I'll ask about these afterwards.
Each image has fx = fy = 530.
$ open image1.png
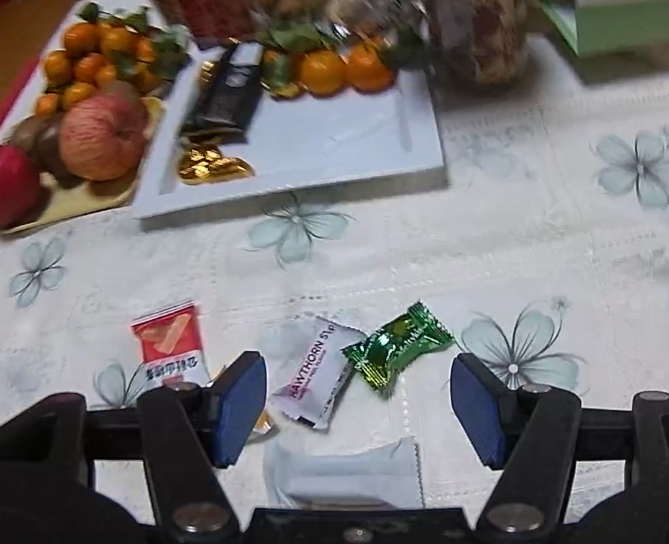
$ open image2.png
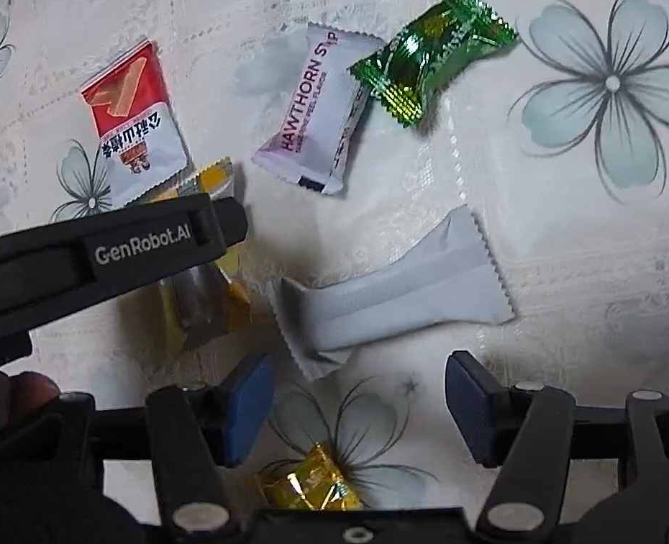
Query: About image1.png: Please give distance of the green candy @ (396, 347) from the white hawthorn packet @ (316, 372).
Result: Close to 1.9 inches.
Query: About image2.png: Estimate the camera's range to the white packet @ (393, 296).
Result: Looks like 7.9 inches.
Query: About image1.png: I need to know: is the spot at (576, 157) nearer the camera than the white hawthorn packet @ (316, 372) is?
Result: No
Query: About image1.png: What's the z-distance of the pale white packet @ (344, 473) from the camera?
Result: Approximately 10.2 inches.
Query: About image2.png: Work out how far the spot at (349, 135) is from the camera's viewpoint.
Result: Maybe 7.9 inches.
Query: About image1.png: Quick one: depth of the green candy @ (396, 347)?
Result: Somewhere near 11.7 inches.
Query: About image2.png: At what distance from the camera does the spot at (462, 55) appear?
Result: Close to 7.1 inches.
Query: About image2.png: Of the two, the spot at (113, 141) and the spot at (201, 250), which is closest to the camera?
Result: the spot at (201, 250)
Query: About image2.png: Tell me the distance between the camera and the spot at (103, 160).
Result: Roughly 10.3 inches from the viewpoint.
